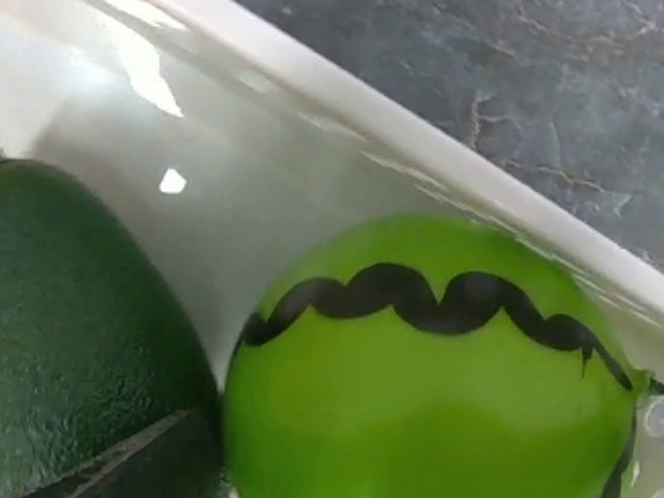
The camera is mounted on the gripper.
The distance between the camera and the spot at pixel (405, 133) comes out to 4.4 inches.
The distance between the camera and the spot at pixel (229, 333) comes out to 7.9 inches.
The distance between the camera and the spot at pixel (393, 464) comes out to 4.9 inches.
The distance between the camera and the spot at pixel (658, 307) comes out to 4.9 inches.
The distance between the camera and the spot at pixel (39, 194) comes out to 6.0 inches.
